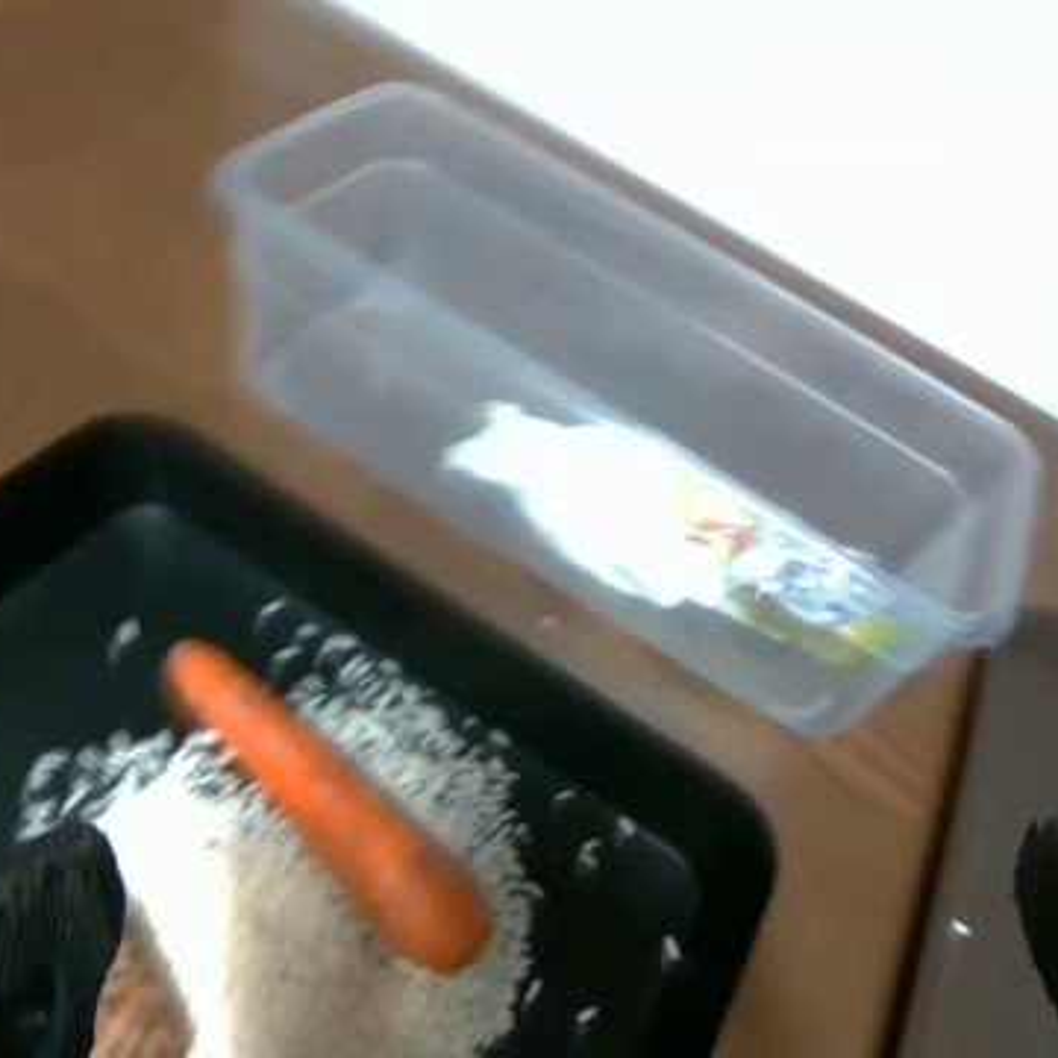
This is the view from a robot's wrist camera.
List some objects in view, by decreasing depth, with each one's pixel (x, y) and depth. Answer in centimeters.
clear plastic container: [409, 265], 45.8 cm
white plastic packet: [639, 515], 33.8 cm
orange carrot: [404, 883], 26.4 cm

